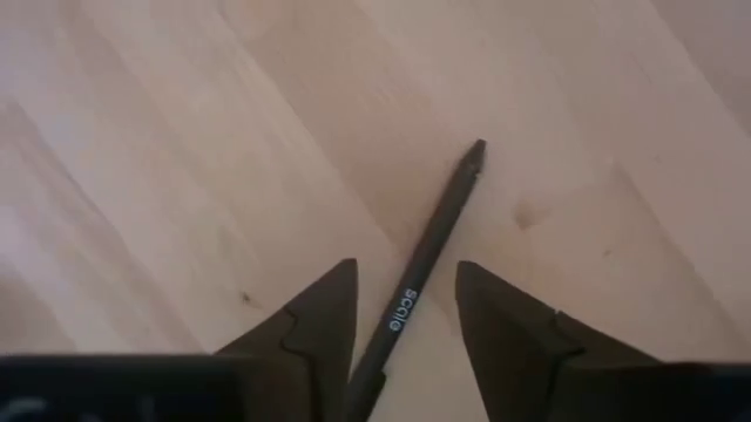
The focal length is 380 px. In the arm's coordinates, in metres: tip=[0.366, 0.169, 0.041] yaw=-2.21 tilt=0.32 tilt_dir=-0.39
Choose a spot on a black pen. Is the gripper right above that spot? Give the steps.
Black pen: at (424, 260)
Where the gripper would land: (410, 248)
Error right in the picture: about 0.006 m
Error up in the picture: about -0.004 m
Picture right, in the arm's axes = (cos(yaw), sin(yaw)) = (cos(-2.21), sin(-2.21)) = (-0.597, -0.803)
Picture up, in the arm's axes = (-sin(yaw), cos(yaw)) = (0.803, -0.597)
Move = error right * picture right + error up * picture up = 0.006 * (-0.597, -0.803) + (-0.004) * (0.803, -0.597) = (-0.007, -0.002) m
Target = tip + move = (0.366, 0.169) + (-0.007, -0.002) = (0.359, 0.167) m
Length of the move = sqrt((-0.007)^2 + (-0.002)^2) = 0.007 m
Lined up (within 0.02 m)? 0.007 < 0.02, so yes
